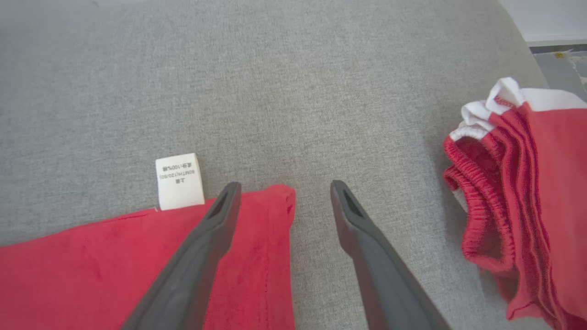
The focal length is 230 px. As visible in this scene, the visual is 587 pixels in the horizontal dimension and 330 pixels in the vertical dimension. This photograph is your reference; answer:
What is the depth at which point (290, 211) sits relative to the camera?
0.474ft

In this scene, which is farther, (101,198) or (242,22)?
(242,22)

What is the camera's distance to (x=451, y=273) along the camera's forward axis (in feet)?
0.487

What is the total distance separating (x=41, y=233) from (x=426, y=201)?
0.253 meters

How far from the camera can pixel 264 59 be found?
177mm

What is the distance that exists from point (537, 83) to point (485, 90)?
0.062 metres

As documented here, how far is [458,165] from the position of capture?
0.463 ft

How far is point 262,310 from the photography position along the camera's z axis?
133 mm

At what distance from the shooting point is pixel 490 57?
196 millimetres

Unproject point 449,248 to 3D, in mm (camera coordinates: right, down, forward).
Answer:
(106, 45, 152)

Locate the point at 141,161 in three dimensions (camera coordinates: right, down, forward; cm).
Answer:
(-10.2, -1.4, 15.0)

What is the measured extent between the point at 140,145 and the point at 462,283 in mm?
236

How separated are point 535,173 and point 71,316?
275 millimetres

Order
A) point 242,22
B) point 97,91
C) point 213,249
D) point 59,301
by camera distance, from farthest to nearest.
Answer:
point 242,22, point 97,91, point 59,301, point 213,249

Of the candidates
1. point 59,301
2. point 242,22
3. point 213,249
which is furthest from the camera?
point 242,22

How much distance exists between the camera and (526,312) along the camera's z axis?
130 millimetres

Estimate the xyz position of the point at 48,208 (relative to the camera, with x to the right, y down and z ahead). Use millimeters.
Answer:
(-157, 17, 138)

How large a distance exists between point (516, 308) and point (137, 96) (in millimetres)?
287

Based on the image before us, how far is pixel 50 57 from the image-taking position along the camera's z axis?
0.170 m

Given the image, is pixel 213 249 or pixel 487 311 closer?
pixel 213 249

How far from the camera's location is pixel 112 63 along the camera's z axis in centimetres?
17.0

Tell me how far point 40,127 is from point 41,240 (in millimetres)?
80
